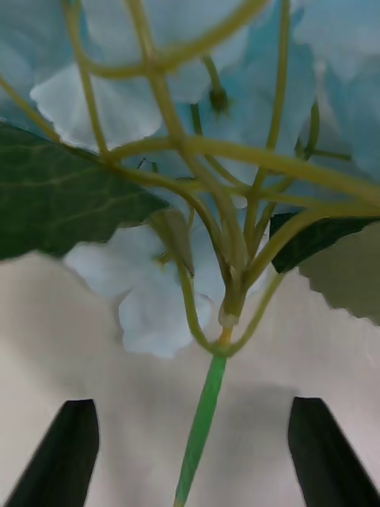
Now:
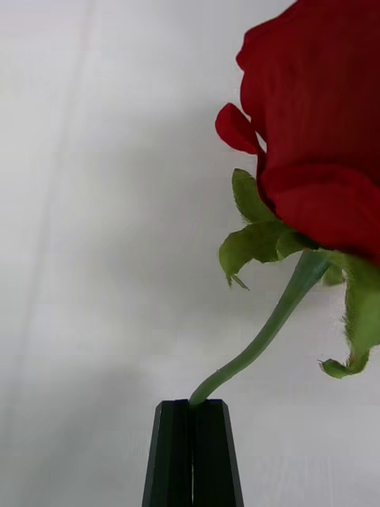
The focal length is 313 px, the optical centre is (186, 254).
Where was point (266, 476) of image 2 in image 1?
out of view
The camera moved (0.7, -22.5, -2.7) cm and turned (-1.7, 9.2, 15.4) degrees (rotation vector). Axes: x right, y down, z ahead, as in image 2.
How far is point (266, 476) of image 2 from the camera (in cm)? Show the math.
Same point in image 1: out of view, so can't triangulate
Depth ≈ 13.1 cm
